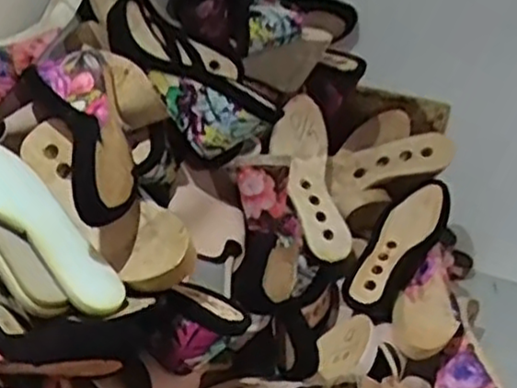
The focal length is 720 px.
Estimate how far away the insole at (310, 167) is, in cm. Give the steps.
Edge pixels: (290, 99), (328, 262)
Real span ≈ 23.1 cm
Span in pixels = √((328 - 290)² + (262 - 99)²) = 167 px
Distance = focal length × real span / span in pixels = 720 × 23.1 / 167 = 99.6 cm
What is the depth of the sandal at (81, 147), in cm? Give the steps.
Edge pixels: (34, 65), (106, 225)
Real span ≈ 16.7 cm
Span in pixels = √((106 - 34)² + (225 - 65)²) = 175 px
Distance = focal length × real span / span in pixels = 720 × 16.7 / 175 = 68.7 cm
